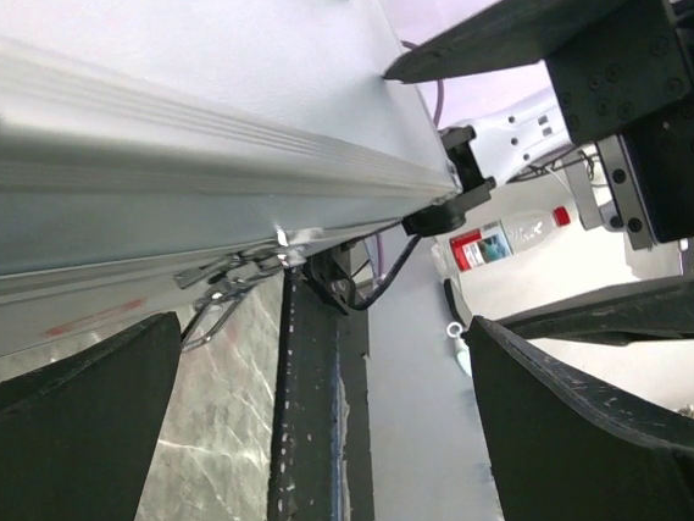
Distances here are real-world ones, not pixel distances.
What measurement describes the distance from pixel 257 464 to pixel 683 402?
87.34 inches

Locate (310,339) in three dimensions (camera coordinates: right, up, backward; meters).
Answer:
(-0.029, -0.062, -0.409)

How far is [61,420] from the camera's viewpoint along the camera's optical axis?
8.6 centimetres

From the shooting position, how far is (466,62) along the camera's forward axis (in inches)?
7.18

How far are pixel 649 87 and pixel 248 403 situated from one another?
254 mm

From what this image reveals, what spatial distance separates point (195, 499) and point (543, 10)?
24.9cm

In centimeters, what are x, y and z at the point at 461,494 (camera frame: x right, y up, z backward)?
(13.2, -27.0, -60.2)

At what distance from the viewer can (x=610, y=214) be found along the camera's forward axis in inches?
33.36

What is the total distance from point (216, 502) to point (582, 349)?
5.304ft

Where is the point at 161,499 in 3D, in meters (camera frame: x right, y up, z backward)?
(-0.083, -0.107, -0.232)

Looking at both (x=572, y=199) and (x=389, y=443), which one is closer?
(x=389, y=443)

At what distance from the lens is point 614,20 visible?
186 mm

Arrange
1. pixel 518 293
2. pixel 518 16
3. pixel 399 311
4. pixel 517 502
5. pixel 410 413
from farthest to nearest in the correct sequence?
1. pixel 518 293
2. pixel 399 311
3. pixel 410 413
4. pixel 518 16
5. pixel 517 502

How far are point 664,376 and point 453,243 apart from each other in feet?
4.563

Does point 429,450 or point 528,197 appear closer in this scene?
point 429,450

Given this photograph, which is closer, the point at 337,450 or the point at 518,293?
the point at 337,450

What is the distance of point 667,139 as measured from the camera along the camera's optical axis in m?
0.197

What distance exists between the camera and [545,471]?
93 mm

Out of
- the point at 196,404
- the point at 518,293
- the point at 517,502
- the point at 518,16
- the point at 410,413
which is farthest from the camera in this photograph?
the point at 518,293

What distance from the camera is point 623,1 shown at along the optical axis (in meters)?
0.177

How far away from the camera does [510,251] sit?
0.866 metres

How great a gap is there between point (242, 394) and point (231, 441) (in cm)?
3.0

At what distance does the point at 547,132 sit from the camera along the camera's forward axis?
451 millimetres
